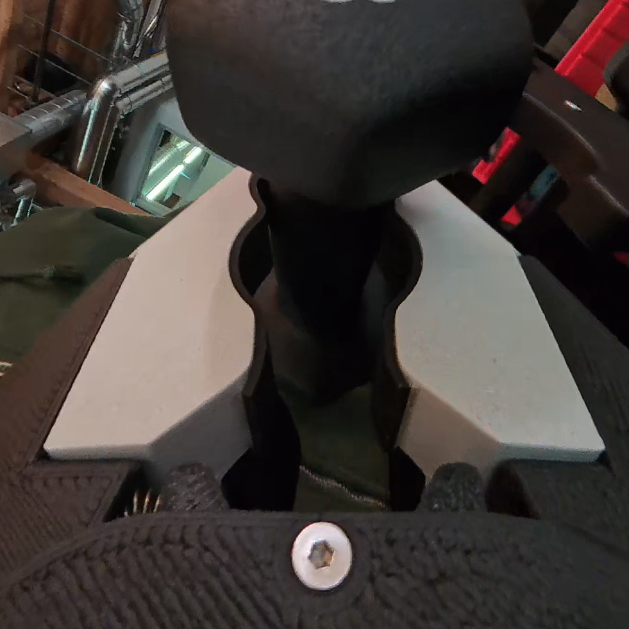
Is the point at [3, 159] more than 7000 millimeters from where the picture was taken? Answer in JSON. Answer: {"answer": false}
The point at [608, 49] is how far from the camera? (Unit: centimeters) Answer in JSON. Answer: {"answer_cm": 53.3}
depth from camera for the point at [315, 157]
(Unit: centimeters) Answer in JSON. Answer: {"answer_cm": 7.2}
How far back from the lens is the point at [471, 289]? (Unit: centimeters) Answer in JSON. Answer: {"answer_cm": 8.7}
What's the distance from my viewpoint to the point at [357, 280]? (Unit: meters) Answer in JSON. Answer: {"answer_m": 0.125}
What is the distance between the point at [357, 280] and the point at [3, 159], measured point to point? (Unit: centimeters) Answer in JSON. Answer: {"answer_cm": 348.5}
